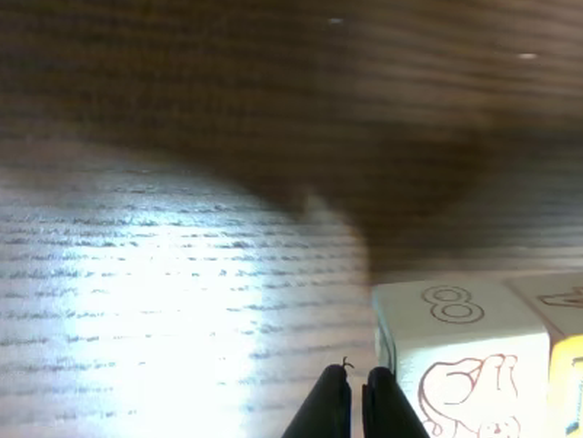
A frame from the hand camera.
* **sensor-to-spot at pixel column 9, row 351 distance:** 4.6 inches
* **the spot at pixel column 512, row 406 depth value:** 3.4 inches
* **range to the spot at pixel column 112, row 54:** 3.7 inches
